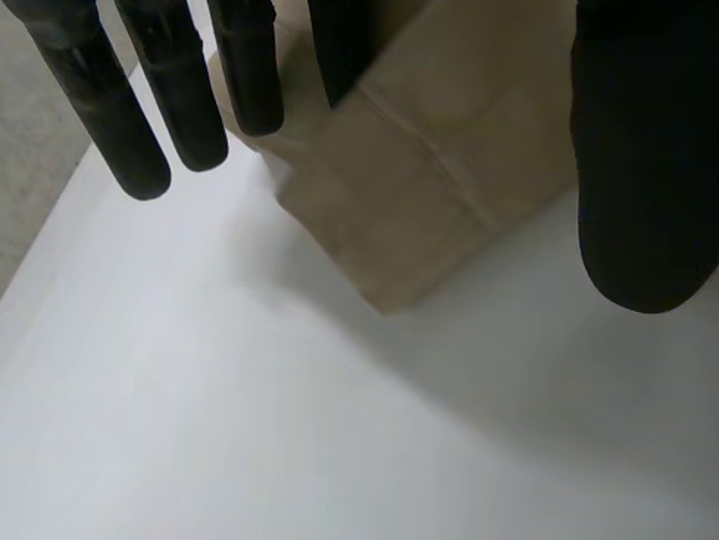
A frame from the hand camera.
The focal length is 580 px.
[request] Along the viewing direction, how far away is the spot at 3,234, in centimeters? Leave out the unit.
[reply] 53.1
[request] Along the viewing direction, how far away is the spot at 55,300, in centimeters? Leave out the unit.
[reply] 45.3
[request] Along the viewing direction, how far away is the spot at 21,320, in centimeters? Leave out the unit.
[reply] 47.7
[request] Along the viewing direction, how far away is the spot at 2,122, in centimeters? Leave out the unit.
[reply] 50.5
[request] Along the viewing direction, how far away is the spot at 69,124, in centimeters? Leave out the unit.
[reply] 53.6
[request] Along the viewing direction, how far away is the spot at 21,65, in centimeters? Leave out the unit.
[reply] 50.2
